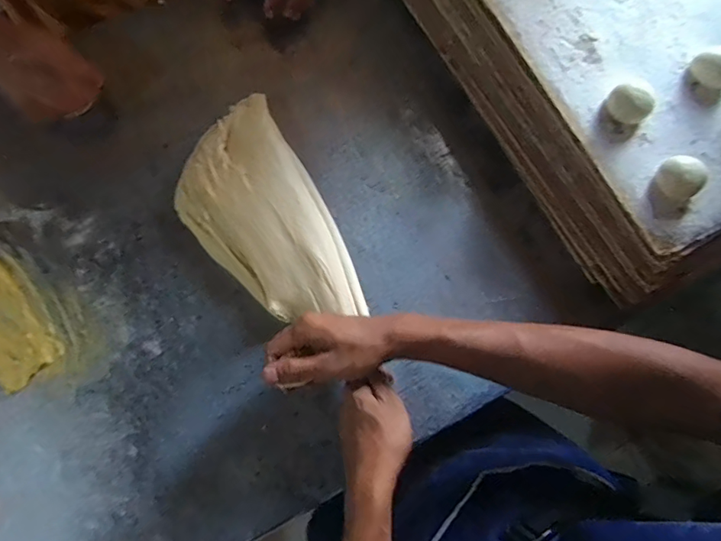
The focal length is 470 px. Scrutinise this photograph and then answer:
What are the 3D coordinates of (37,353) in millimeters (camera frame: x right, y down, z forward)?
(-341, 87, 475)

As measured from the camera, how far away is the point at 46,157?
522 mm

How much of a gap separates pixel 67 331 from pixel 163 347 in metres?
0.102

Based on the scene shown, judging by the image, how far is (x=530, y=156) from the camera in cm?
56.3

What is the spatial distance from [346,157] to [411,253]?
5.60 inches

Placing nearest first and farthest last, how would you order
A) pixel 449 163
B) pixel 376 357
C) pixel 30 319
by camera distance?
pixel 376 357 < pixel 30 319 < pixel 449 163

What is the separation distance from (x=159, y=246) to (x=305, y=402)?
24.1cm

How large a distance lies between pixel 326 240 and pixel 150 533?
0.345 m

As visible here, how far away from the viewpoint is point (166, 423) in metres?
0.476

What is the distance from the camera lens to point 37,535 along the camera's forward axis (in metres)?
0.438

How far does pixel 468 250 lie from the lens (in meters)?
0.572

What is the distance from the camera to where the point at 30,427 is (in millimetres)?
460

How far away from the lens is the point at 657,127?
510 millimetres

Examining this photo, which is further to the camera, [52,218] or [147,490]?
[52,218]

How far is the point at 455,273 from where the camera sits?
0.560m

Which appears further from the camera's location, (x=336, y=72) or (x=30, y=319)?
(x=336, y=72)

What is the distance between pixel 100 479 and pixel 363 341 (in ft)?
0.985

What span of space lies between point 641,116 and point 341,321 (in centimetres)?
37.7

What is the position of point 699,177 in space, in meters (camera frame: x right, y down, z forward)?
(0.331, -0.091, 0.481)

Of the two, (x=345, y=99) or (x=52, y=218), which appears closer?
(x=52, y=218)

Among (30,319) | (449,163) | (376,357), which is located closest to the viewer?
(376,357)

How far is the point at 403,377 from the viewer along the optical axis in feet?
1.716

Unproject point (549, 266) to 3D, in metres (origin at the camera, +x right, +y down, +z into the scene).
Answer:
(0.227, -0.005, 0.582)
